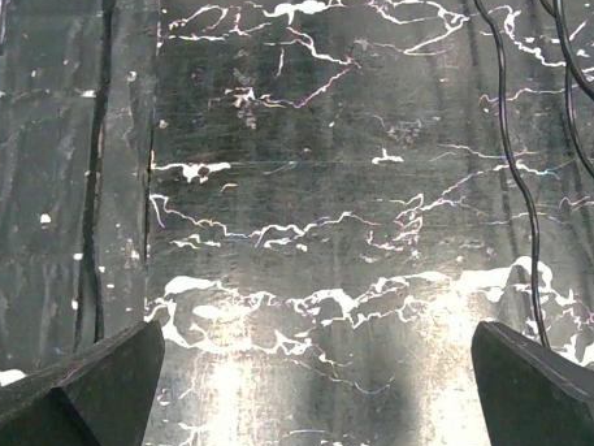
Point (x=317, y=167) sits 12 in from the camera.
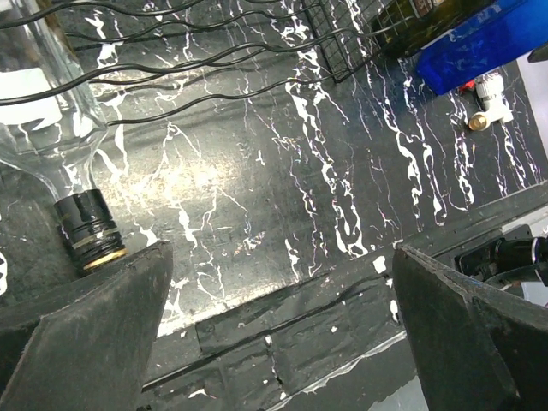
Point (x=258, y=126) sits 15 in from the camera.
